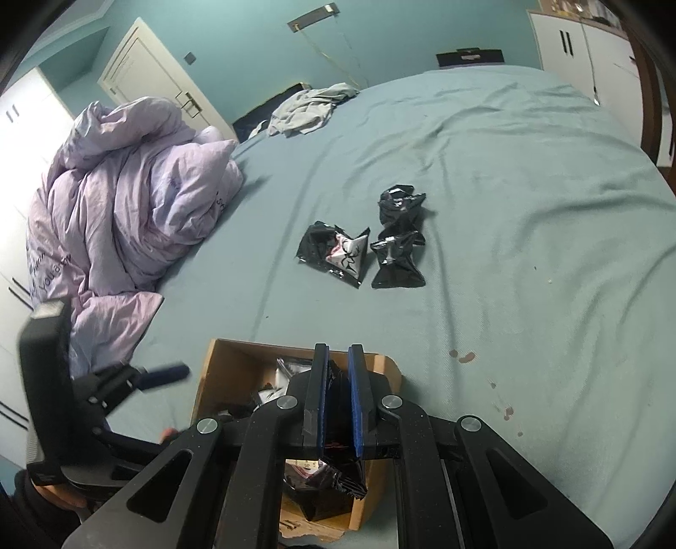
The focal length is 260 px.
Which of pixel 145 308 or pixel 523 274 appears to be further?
pixel 145 308

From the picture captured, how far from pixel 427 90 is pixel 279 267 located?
62.7 centimetres

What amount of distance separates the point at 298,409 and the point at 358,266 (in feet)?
0.760

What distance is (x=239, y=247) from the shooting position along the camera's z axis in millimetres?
464

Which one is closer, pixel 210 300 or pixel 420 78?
pixel 210 300

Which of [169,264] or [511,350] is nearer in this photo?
[511,350]

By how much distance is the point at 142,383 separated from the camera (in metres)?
0.168

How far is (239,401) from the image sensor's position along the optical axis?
25.6cm

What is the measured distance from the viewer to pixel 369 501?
134 millimetres

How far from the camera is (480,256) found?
0.809 feet

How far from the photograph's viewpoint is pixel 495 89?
413 mm

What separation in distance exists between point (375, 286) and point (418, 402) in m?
0.133

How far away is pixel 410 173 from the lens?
364 millimetres

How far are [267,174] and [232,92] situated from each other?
1645 mm

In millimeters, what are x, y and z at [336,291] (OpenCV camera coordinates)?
(-1, 7, 310)

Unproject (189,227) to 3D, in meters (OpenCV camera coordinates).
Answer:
(-0.336, -0.132, 0.514)

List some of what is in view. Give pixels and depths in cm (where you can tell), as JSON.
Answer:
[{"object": "black snack packet", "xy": [334, 477]}, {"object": "teal bedsheet", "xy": [528, 254], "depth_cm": 21.9}]

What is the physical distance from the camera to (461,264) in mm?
254
